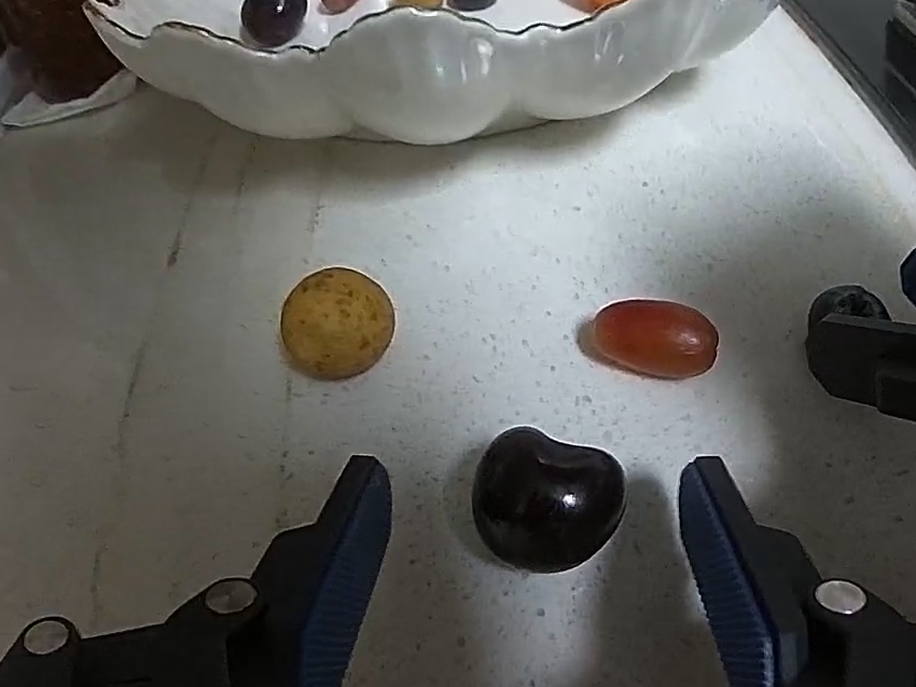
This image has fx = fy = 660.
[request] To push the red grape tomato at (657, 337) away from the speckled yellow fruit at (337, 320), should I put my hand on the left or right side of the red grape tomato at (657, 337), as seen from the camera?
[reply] left
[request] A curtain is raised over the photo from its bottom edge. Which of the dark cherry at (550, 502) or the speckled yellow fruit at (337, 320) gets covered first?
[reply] the dark cherry
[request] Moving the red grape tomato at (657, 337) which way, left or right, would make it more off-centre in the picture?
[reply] right
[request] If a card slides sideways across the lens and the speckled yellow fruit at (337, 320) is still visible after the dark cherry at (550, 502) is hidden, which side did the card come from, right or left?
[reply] right
